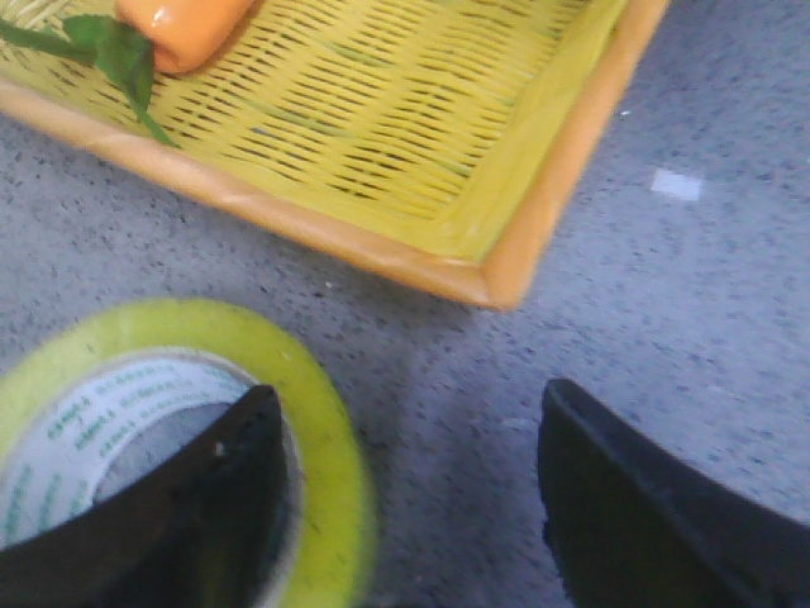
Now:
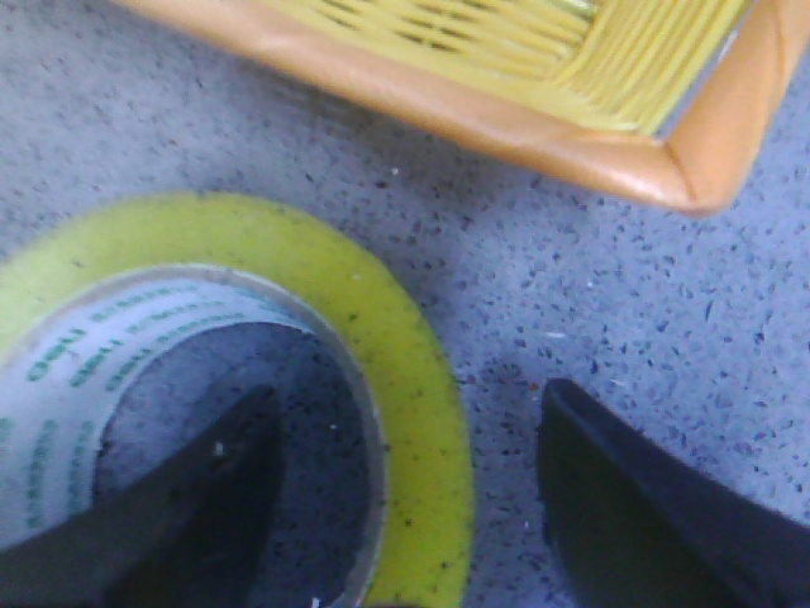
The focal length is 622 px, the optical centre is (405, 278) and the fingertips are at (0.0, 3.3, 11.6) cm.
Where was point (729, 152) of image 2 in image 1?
[512, 270]
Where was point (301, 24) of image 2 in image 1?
[253, 187]
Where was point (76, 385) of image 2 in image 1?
[79, 447]
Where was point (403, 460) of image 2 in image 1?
[316, 487]
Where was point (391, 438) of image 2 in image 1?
[309, 473]
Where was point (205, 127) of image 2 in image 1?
[186, 252]
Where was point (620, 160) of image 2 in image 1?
[452, 275]
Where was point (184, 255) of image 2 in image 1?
[165, 341]
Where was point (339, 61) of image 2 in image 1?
[276, 210]
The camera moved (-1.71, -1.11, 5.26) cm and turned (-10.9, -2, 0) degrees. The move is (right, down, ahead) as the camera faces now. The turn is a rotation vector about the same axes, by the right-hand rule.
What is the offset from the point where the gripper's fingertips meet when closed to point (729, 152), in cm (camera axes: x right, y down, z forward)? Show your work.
In image 1: (512, 270)
Lens distortion: small
Without the rotation = (512, 270) rotated by (10.9, 2, 0) degrees = (537, 149)
Disparity in x = 537 - 729 = -192 px
Pixels from centre = 537 - 405 = 132 px
Depth = (focal length * move right - pixels from centre * move ahead) / disparity = (622 * (-1.71) - 132 * 5.26) / (-192) = (-1063.62 - 694.32) / (-192) = -1757.94 / (-192) = 9.2 cm
Right of the camera = (x - centre x) * depth / focal length = (729 - 405) * 9.2 / 622 = 4.8 cm
Down from the camera = (y - centre y) * depth / focal length = (152 - 278) * 9.2 / 622 = -1.9 cm
Offset = (right, down, depth) - fingertips = (4.8, -1.9, 9.2) - (0.0, 3.3, 11.6) = (4.8, -5.2, -2.4) cm
Would the fingertips close on that exact spot? no
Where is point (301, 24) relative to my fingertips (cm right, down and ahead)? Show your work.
In image 1: (253, 187)
Lens distortion: small
Without the rotation = (253, 187) rotated by (10.9, 2, 0) degrees = (269, 62)
Disparity in y = 62 - 24 = 38 px
Pixels from centre = 62 - 278 = -216 px
Depth = (focal length * move down - pixels from centre * move ahead) / disparity = (622 * (-1.11) - (-216) * 5.26) / 38 = (-690.42 - (-1136.16)) / 38 = 445.74 / 38 = 11.7 cm
Right of the camera = (x - centre x) * depth / focal length = (301 - 405) * 11.7 / 622 = -2.0 cm
Down from the camera = (y - centre y) * depth / focal length = (24 - 278) * 11.7 / 622 = -4.8 cm
Offset = (right, down, depth) - fingertips = (-2.0, -4.8, 11.7) - (0.0, 3.3, 11.6) = (-2.0, -8.1, 0.1) cm
Would the fingertips close on that exact spot? no
